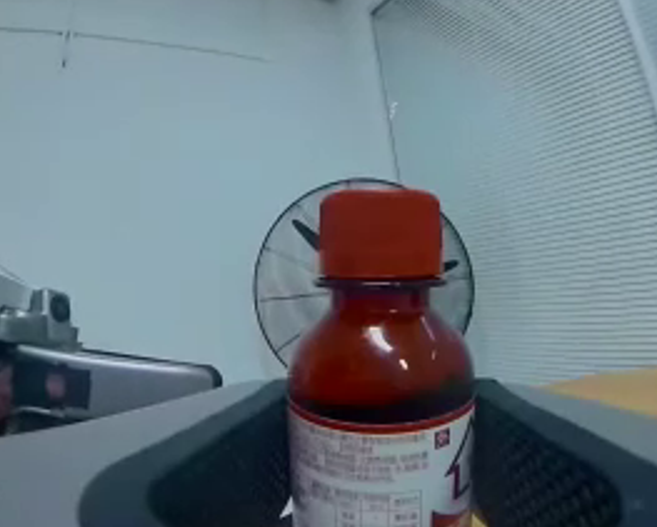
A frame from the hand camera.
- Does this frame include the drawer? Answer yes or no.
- No.
